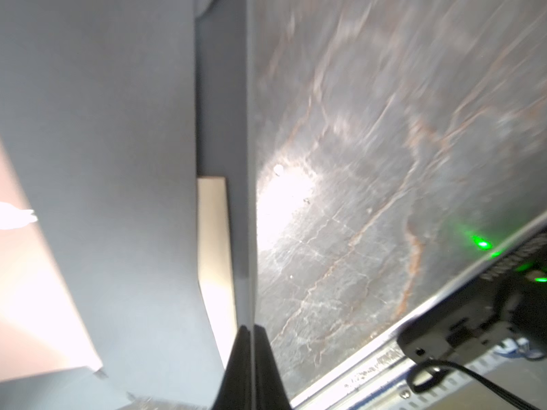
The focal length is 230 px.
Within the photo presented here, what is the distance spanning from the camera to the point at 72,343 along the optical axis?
136mm

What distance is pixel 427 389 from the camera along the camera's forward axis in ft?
0.730

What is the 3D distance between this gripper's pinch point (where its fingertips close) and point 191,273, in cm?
5.9

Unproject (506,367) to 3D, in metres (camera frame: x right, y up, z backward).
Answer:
(0.218, -0.143, -0.236)

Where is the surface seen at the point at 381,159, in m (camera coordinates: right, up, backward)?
(0.059, 0.023, -0.133)

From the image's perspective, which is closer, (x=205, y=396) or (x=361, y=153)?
(x=361, y=153)

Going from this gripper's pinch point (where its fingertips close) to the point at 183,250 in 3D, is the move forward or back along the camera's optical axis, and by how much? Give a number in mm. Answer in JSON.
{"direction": "forward", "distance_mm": 32}

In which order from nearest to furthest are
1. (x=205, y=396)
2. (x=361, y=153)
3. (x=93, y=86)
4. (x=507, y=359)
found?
(x=93, y=86), (x=361, y=153), (x=205, y=396), (x=507, y=359)

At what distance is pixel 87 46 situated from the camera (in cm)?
8.4

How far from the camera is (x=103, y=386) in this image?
15.7 cm

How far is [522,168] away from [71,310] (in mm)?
281

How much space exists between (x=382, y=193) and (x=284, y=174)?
61mm

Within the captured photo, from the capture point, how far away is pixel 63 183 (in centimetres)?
9.9

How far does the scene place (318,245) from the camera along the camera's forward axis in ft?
0.489

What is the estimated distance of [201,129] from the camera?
0.106 meters

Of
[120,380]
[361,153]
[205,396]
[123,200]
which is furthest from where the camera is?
[205,396]

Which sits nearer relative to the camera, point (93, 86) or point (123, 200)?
point (93, 86)

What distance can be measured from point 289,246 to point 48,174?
128 millimetres

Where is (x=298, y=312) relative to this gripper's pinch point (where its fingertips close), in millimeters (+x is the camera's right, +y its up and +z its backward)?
(25, -23, -75)

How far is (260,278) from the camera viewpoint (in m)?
0.152

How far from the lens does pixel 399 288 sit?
176 mm

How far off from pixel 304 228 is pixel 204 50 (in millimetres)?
100

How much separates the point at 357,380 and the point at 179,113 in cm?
24.9

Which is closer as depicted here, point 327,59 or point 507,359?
point 327,59

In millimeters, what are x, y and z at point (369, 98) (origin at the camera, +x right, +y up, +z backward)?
(47, 49, -119)

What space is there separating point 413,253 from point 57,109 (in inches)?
8.29

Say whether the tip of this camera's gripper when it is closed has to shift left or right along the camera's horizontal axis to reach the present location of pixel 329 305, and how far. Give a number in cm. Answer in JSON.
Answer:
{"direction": "right", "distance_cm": 4.7}
